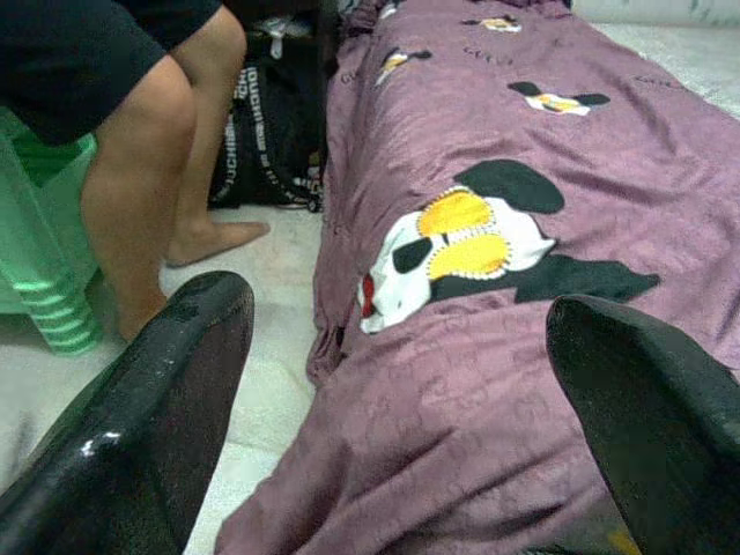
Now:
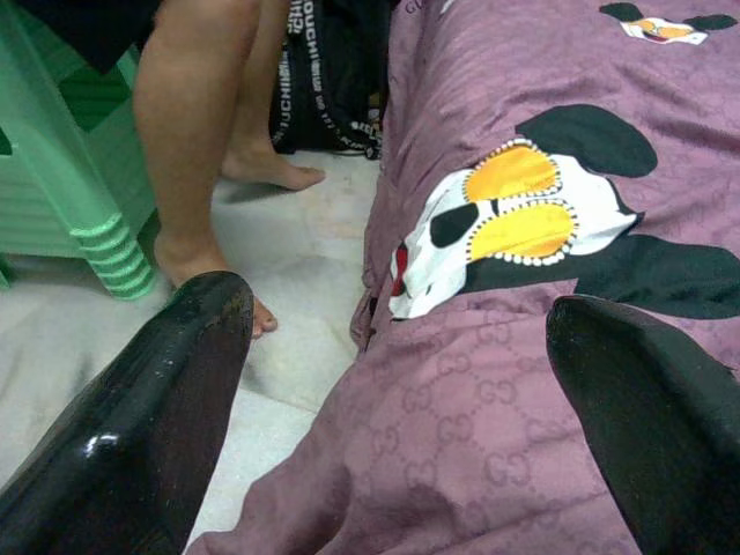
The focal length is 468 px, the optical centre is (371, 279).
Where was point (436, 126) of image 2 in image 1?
[385, 178]
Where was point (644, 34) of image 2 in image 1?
[544, 106]
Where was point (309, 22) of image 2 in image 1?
[253, 89]
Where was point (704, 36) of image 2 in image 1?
[588, 109]
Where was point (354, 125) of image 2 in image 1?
[297, 181]
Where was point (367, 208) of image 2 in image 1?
[313, 257]
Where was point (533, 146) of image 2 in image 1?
[470, 191]
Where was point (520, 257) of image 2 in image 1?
[471, 273]
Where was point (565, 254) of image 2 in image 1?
[505, 270]
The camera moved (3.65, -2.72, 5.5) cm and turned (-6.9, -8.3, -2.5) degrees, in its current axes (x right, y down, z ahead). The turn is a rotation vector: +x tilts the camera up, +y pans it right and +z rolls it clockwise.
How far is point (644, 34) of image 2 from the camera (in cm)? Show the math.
Match in image 1: (544, 106)
Lens distortion: small
Corrected for the turn = (544, 106) rotated by (6.9, 8.3, 2.5) degrees = (649, 34)
Shift in x = 649 - 644 = 5 px, too small to triangulate
Depth by eye ≈ 53.8 cm
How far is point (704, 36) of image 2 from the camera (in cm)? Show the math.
Match in image 1: (588, 109)
Lens distortion: small
Corrected for the turn = (588, 109) rotated by (6.9, 8.3, 2.5) degrees = (702, 36)
Shift in x = 702 - 704 = -2 px, too small to triangulate
Depth by eye ≈ 52.4 cm
